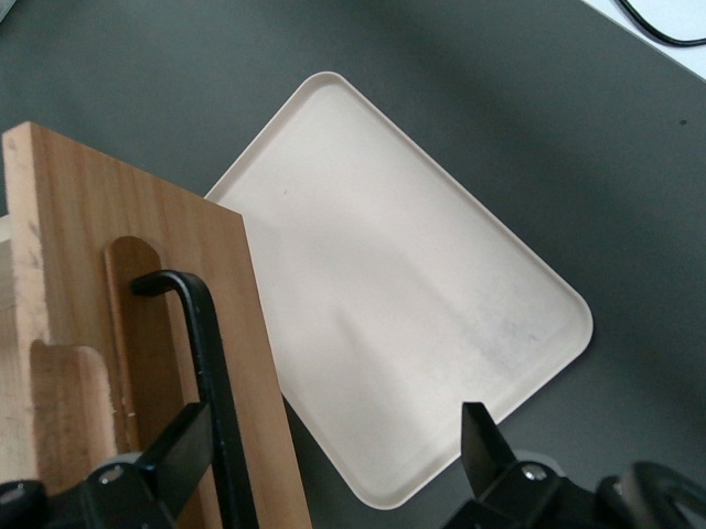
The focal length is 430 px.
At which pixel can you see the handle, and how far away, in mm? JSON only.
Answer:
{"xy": [204, 343], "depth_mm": 164}

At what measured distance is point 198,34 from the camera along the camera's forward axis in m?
0.54

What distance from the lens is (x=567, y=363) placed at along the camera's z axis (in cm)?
34.9

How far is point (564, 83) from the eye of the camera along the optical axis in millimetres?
376

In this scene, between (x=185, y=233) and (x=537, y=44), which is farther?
(x=537, y=44)

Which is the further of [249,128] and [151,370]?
[249,128]

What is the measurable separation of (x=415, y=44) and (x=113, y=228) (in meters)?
0.36

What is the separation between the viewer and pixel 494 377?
0.37 meters

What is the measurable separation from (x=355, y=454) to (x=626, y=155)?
1.182ft

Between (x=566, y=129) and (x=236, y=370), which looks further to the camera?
(x=566, y=129)

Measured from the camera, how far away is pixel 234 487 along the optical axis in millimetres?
153

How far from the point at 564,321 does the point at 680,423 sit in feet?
0.36

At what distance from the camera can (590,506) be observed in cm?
9.1

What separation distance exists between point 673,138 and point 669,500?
1.172 feet

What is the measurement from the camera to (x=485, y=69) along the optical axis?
0.40 meters

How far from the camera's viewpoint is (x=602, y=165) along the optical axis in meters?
0.36

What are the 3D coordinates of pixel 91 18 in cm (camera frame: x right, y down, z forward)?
(-38.8, -35.9, 61.1)

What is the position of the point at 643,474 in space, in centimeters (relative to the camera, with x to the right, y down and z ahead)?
(6.2, 4.5, 9.1)
